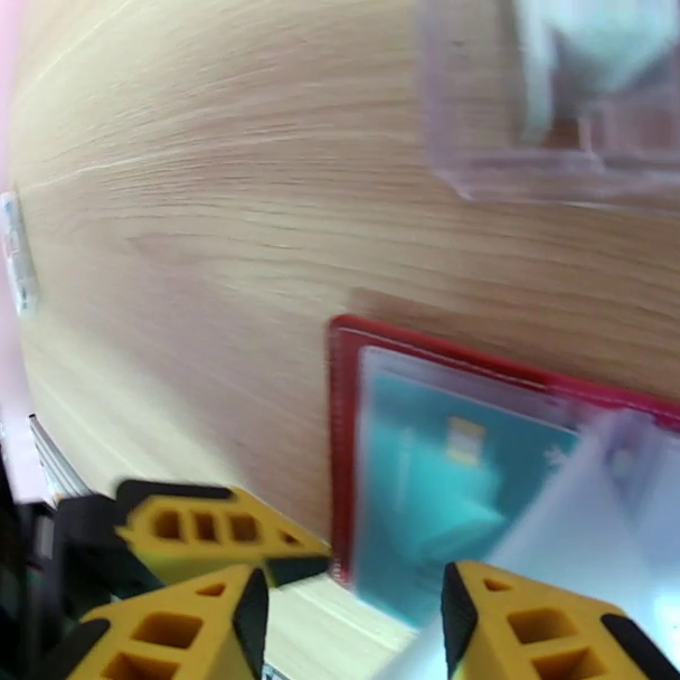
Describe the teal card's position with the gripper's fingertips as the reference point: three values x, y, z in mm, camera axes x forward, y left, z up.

(23, -24, 21)

